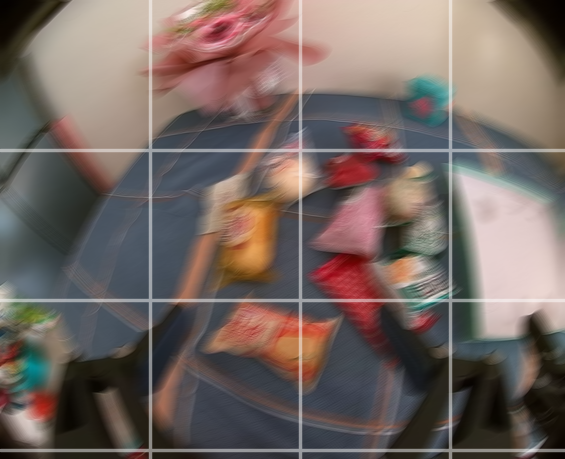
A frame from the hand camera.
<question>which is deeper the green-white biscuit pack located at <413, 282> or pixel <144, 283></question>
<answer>Looks like pixel <144, 283>.</answer>
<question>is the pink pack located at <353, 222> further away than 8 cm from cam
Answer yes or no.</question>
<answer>yes</answer>
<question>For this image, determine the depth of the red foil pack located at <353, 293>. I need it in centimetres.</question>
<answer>Estimated at 18.7 cm.</answer>
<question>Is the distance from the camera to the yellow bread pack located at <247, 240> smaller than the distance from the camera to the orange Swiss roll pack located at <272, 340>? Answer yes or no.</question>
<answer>no</answer>
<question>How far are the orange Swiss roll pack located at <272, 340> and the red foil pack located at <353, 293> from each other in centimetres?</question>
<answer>Around 8.5 cm.</answer>
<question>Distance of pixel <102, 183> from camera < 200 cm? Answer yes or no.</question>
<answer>yes</answer>
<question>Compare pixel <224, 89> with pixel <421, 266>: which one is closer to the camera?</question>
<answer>That's pixel <421, 266>.</answer>
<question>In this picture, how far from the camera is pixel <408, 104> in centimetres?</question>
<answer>I'd estimate 35.6 cm.</answer>
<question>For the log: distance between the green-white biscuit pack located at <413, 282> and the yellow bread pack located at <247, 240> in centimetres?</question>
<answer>I'd say 15.1 cm.</answer>
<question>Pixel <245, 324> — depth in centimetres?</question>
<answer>Pixel <245, 324> sits about 16.7 cm away.</answer>
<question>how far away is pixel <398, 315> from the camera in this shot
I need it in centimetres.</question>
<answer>I'd estimate 8.6 cm.</answer>
